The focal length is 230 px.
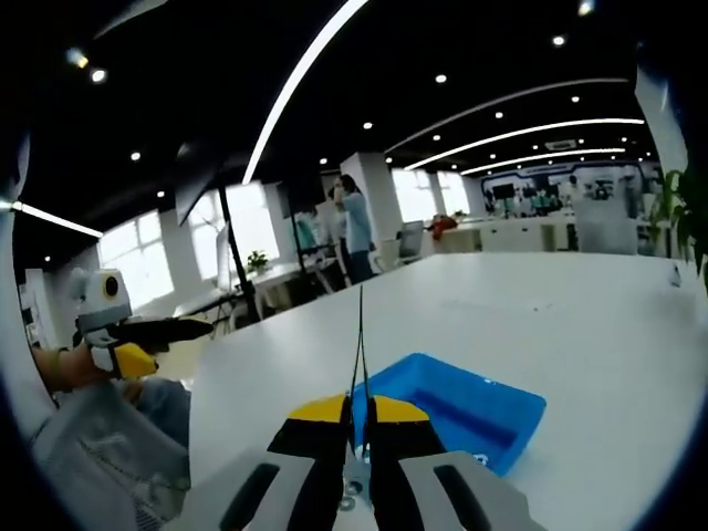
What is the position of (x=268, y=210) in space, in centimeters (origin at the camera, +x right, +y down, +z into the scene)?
(-178.6, -147.4, 428.1)

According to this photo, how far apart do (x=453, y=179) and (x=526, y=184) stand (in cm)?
190.6

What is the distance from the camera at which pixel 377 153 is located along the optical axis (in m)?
4.04

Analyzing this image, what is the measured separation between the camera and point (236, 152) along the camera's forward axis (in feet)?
9.38

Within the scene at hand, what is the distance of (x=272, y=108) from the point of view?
69.49 inches

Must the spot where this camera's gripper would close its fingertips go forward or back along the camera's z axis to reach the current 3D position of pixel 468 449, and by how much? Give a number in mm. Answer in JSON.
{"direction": "forward", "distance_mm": 30}

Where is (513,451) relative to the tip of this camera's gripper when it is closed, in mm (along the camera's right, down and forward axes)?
(105, 55, -22)

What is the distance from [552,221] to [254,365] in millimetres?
2897

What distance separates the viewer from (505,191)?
4347 millimetres

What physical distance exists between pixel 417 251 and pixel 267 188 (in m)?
3.51

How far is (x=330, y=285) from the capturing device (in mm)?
2379

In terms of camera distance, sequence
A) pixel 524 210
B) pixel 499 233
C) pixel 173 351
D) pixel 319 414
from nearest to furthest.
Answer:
pixel 319 414
pixel 499 233
pixel 173 351
pixel 524 210

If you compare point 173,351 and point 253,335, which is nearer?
point 253,335

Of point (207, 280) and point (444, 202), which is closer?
point (207, 280)

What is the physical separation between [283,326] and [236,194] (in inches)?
170.54

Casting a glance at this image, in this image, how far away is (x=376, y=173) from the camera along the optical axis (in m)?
4.05

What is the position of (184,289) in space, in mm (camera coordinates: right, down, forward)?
(-3265, 94, 3530)

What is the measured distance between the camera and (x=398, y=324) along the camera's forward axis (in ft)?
1.56

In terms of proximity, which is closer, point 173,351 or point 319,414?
point 319,414

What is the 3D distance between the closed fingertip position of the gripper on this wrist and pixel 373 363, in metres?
0.24

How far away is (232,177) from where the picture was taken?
3.70m

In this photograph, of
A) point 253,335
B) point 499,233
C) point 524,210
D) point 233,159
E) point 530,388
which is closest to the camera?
point 530,388

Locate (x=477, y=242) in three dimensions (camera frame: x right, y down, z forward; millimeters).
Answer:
(1538, -532, 2687)

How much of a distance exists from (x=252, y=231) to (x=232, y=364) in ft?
13.98

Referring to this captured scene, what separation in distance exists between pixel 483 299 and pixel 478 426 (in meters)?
0.37

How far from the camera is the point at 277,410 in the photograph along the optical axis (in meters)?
0.28

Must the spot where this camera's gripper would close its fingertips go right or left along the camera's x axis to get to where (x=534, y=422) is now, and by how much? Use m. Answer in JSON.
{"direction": "right", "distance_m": 0.129}
